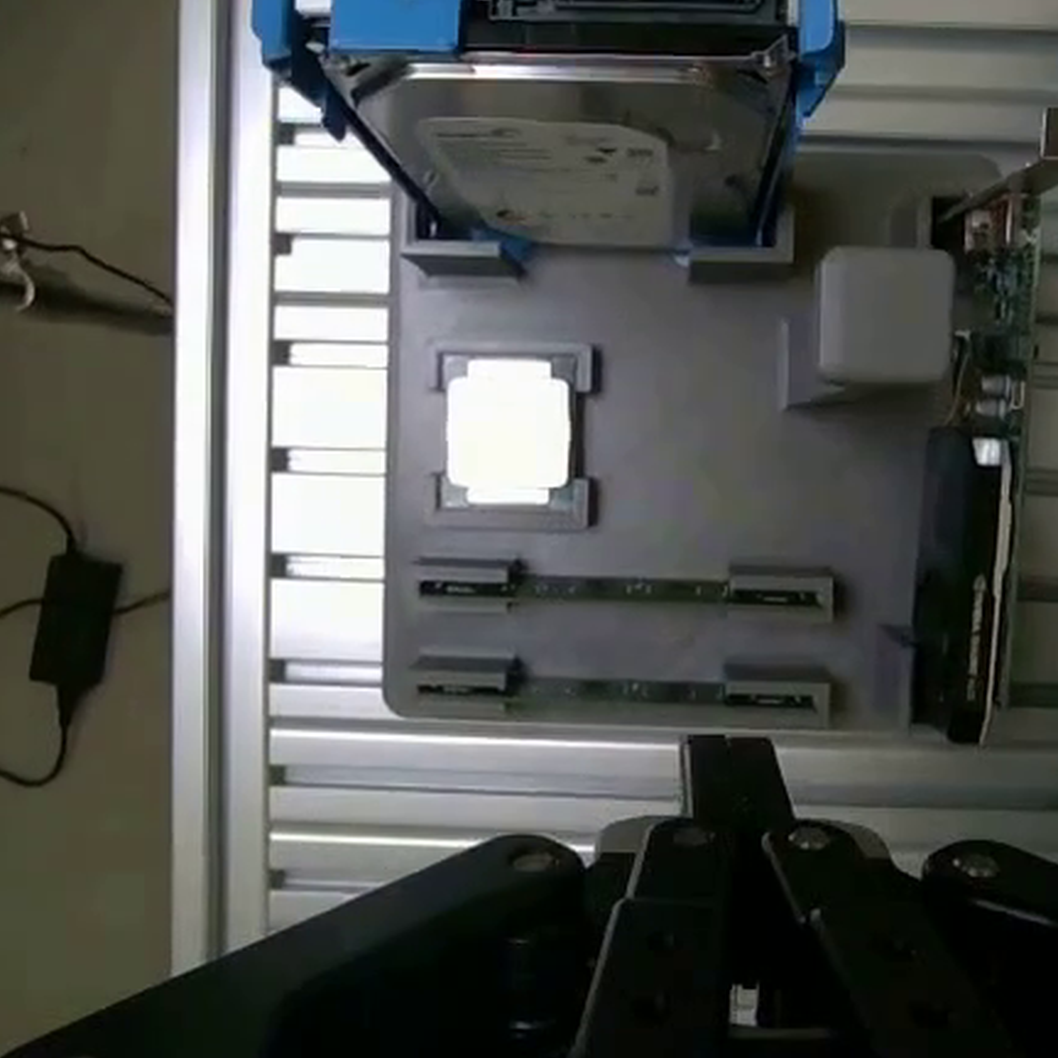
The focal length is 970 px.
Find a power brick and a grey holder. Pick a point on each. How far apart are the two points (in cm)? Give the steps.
Power brick: pixel (74, 618), depth ≈ 124.9 cm
Grey holder: pixel (682, 483), depth ≈ 34.4 cm
Offset in the image plane ≈ 78.3 cm
Depth offset = 124.9 - 34.4 = 90.5 cm
Straight-line distance = √(offset in the image plane² + depth offset²) = √(78.3² + 90.5²) = 119.7 cm
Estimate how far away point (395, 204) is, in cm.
34.4
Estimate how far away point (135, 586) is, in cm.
125.0
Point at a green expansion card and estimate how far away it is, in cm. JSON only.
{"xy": [973, 508], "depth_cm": 27.0}
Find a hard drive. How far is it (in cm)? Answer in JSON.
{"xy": [557, 160], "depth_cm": 24.7}
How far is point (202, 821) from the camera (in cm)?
36.1
